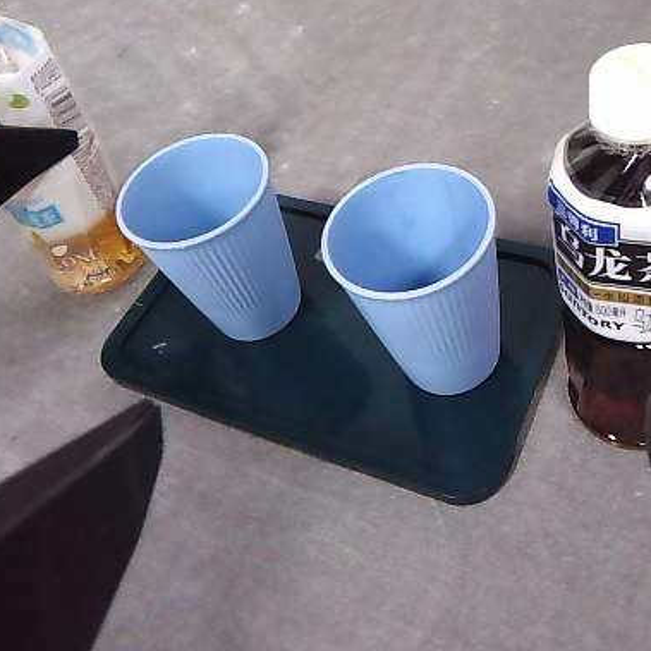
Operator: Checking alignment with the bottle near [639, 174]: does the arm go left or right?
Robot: Right.
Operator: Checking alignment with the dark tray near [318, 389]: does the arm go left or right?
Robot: Left.
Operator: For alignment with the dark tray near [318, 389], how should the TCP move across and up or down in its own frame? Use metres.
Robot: Left: 0.048 m, down: 0.164 m.
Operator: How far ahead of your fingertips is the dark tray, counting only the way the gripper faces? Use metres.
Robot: 0.268 m.
